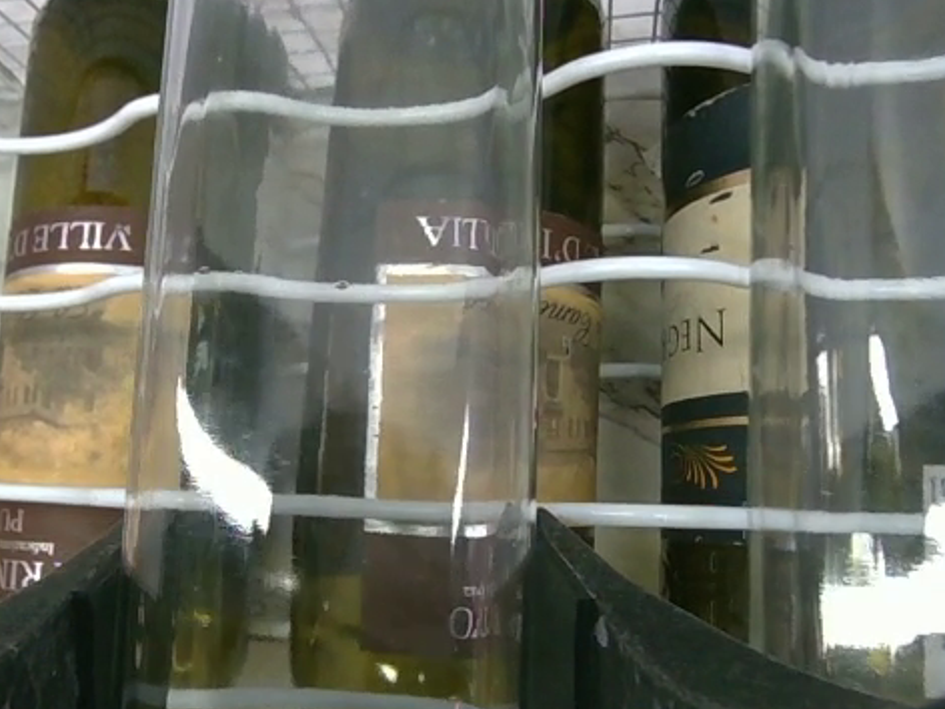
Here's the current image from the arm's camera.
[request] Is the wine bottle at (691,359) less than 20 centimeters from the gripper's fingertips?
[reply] yes
